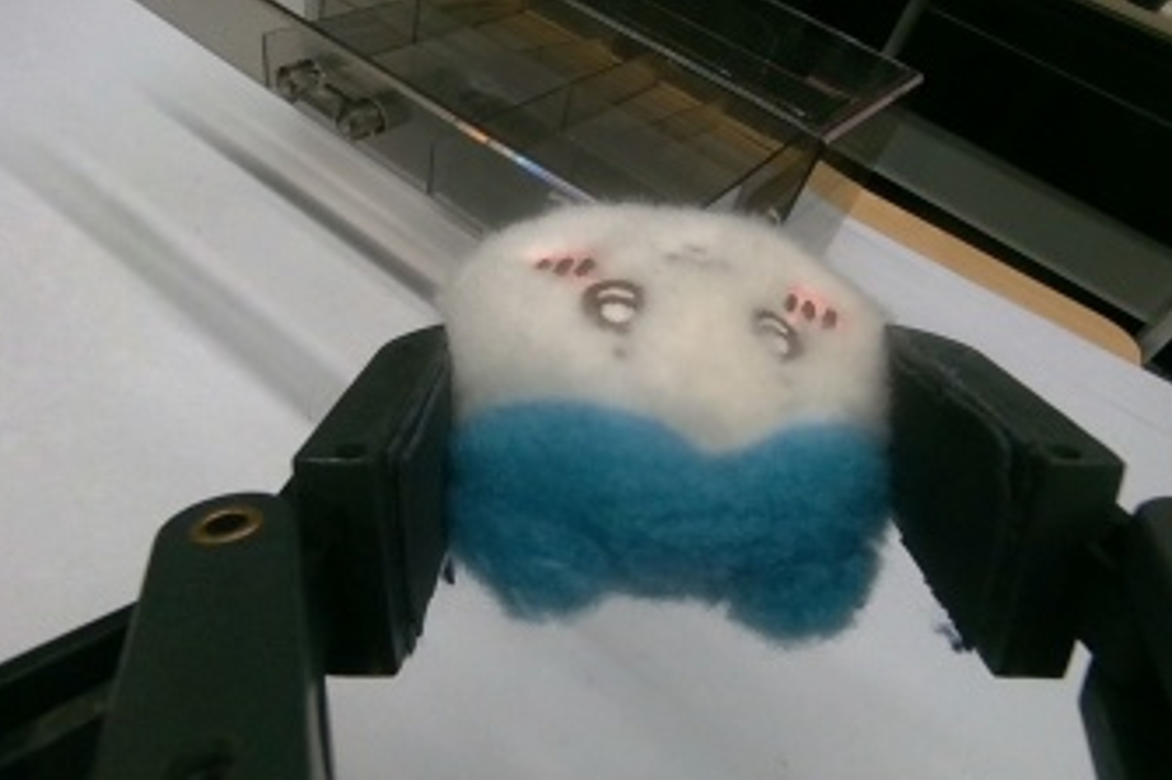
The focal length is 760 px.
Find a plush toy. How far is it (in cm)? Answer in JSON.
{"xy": [666, 414], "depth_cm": 7.4}
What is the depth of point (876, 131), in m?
0.29
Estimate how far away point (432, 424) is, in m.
0.08
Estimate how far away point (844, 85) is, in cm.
33.4
